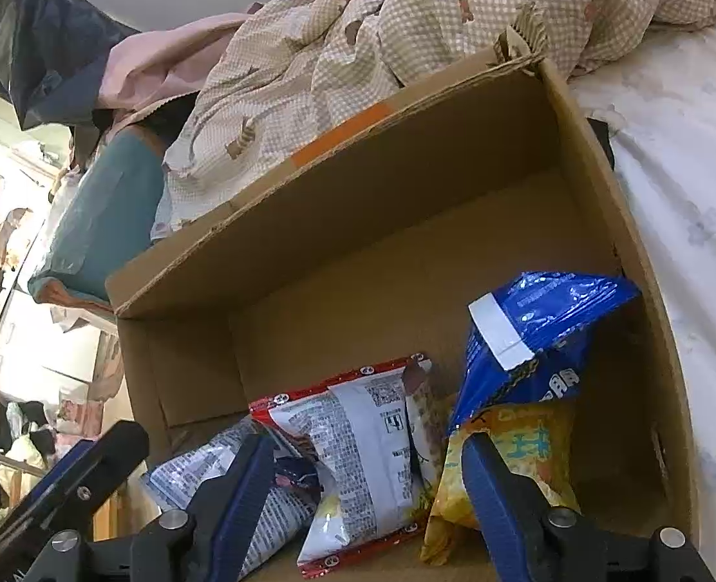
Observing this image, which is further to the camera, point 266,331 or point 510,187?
point 266,331

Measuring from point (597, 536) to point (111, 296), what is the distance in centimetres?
29.3

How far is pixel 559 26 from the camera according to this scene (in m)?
0.236

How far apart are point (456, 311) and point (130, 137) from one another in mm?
824

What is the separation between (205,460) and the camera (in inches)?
8.52

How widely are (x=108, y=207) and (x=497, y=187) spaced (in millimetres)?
649

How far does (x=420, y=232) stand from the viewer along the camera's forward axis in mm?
236

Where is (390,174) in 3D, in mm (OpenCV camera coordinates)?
(14, -52, 173)

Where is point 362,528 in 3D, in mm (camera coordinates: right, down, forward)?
(2, 113, 165)

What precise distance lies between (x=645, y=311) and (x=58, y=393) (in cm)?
270.7

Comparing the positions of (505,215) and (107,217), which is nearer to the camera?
(505,215)

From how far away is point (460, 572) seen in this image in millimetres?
135

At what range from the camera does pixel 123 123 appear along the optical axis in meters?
0.745

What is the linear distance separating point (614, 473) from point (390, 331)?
15.4 cm

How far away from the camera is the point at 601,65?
10.75 inches

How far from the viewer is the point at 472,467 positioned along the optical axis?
0.098 meters

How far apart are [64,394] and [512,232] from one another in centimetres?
262.1

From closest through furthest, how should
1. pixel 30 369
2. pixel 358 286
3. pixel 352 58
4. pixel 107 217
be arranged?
pixel 358 286
pixel 352 58
pixel 107 217
pixel 30 369

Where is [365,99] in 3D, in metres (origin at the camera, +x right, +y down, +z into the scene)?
(0.007, -0.214, 0.406)

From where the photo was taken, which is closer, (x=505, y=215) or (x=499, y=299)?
(x=499, y=299)

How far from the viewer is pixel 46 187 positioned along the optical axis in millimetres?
2313

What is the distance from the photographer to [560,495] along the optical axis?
0.122 m

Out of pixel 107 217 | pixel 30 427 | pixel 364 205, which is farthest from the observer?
pixel 30 427
